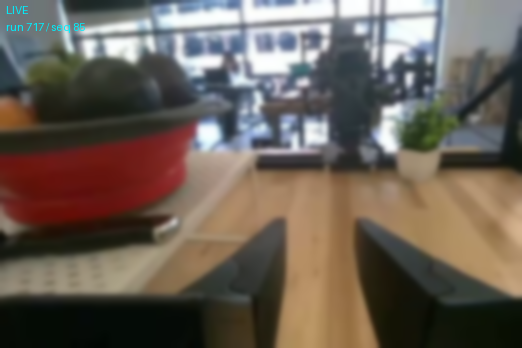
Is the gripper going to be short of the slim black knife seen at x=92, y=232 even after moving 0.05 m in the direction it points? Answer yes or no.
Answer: Yes.
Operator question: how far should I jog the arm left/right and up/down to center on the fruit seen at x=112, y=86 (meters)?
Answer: 0.129 left; 0.042 up
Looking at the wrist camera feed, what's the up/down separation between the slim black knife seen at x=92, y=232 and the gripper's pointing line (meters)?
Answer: 0.049 down
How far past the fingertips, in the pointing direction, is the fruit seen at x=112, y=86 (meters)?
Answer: 0.110
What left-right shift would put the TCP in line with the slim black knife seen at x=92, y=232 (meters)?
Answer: 0.145 left
